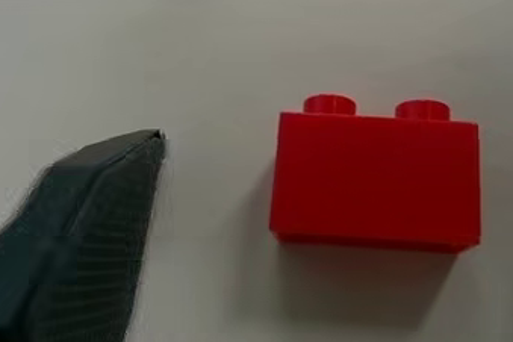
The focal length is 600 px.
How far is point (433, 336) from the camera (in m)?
0.094
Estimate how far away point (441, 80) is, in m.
0.108
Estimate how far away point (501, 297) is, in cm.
9.5
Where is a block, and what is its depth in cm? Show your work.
Position in the image: (379, 180)
Edges: (274, 167), (481, 179)
Size in the image = √((481 - 274)² + (179 - 167)²) = 207 px
Real size ≈ 2.9 cm
Depth = focal length · real size / size in the image = 600 · 2.9 / 207 = 8.4 cm
